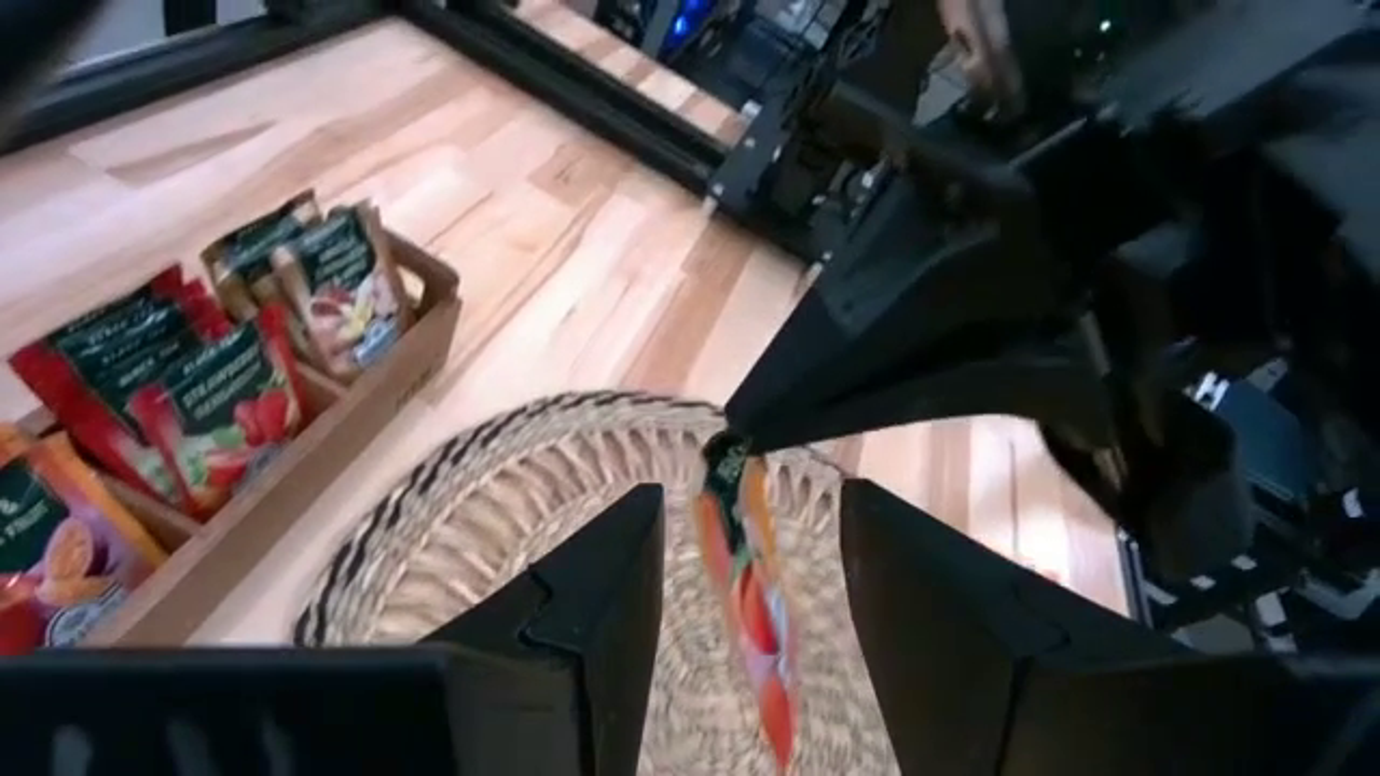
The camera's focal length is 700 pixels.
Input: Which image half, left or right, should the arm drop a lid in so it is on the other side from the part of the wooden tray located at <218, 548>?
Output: right
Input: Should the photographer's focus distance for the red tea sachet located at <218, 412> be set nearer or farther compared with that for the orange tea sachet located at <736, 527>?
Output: farther
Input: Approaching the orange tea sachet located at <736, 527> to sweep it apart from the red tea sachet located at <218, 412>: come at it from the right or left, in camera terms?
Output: left
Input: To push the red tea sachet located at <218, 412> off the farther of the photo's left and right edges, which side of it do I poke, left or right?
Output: left
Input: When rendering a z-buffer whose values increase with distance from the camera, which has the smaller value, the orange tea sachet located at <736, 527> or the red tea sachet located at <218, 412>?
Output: the orange tea sachet
